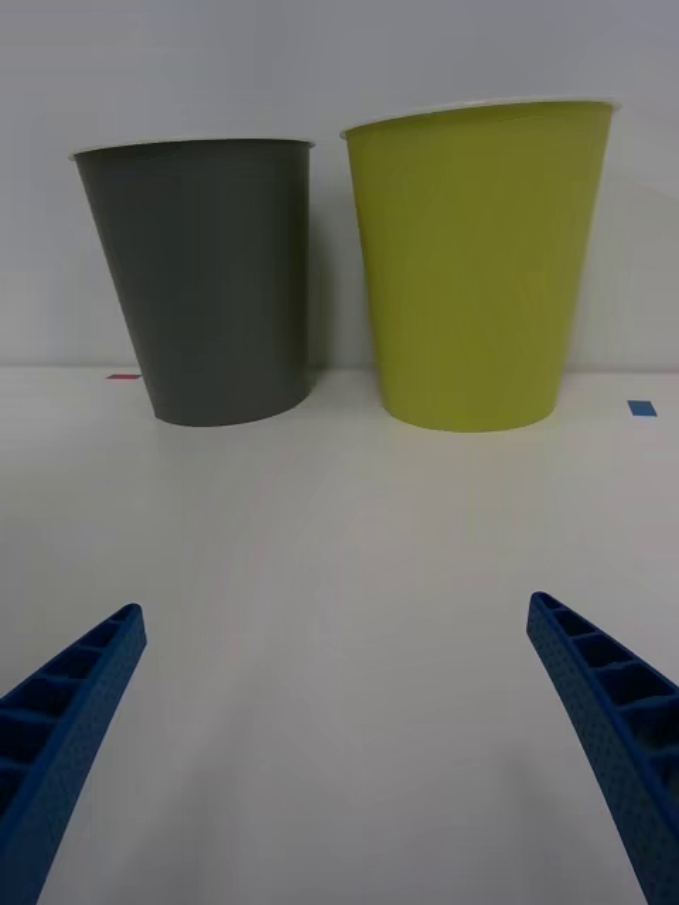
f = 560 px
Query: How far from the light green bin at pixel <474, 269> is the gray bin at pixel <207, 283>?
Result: 20.9 centimeters
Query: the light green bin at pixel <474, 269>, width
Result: 16.9 centimeters
